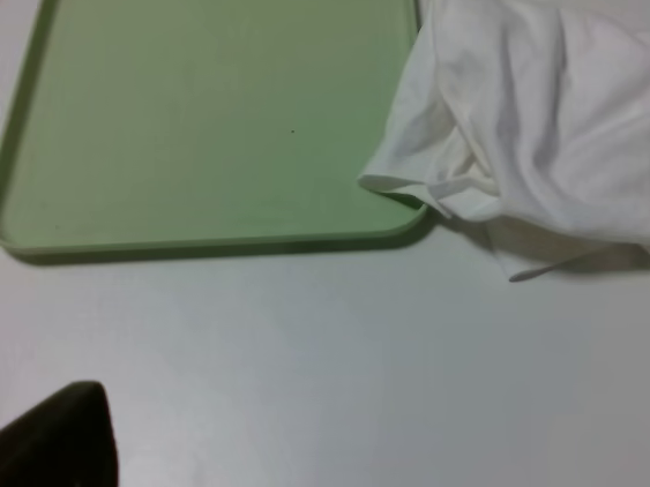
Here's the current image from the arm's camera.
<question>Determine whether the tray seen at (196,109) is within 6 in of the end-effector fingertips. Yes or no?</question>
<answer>No.</answer>
